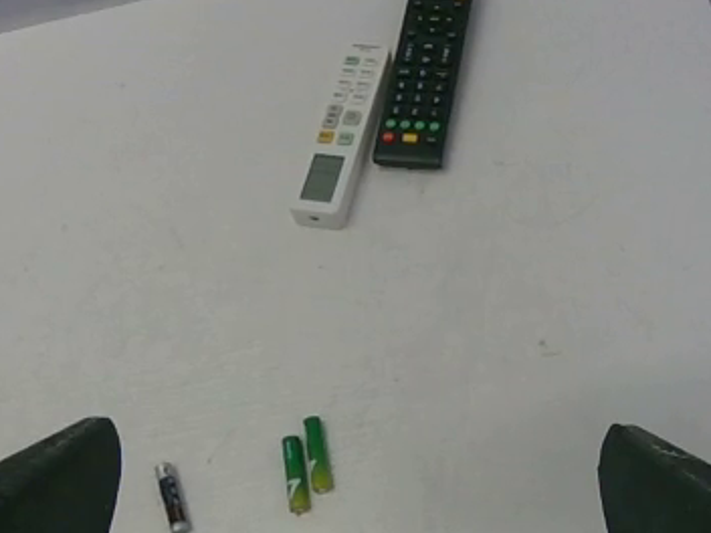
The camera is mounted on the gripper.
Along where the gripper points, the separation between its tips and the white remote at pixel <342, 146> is 36 centimeters.
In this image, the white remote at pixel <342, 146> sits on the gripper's left.
